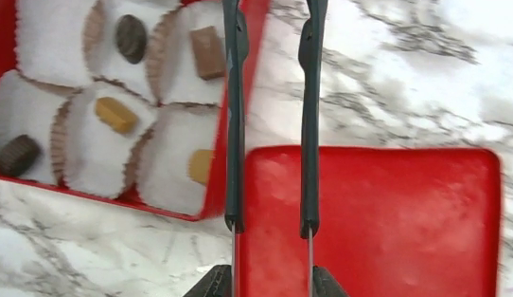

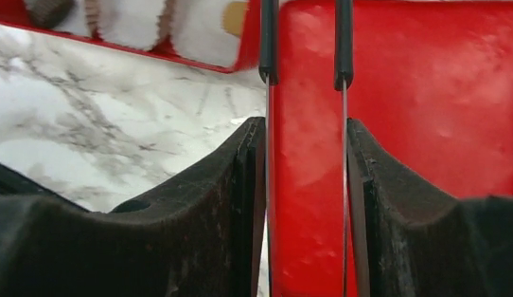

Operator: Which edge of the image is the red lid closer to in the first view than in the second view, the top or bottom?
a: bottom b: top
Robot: a
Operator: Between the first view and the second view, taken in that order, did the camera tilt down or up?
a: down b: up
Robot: a
